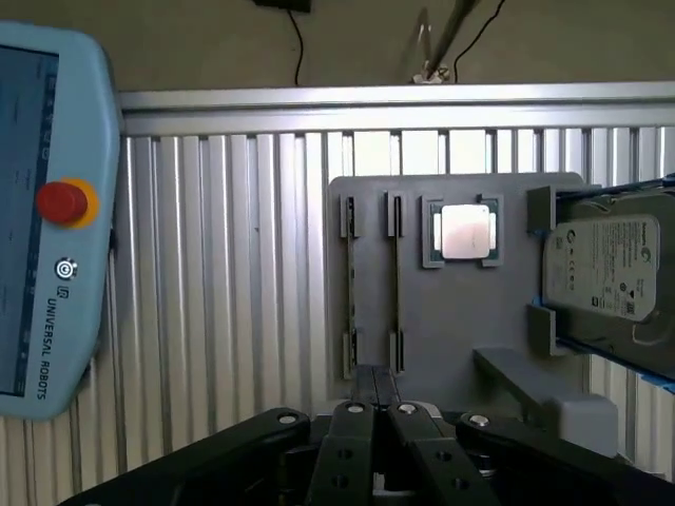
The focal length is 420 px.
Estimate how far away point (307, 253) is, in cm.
34.9
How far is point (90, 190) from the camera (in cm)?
30.2
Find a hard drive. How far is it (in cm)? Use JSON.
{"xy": [605, 268], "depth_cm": 25.8}
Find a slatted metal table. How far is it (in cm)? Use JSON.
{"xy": [233, 274], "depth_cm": 35.0}
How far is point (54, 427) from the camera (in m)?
0.35
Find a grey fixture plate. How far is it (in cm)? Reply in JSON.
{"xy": [455, 327], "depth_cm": 34.1}
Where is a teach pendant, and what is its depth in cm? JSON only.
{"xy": [64, 316], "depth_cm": 31.0}
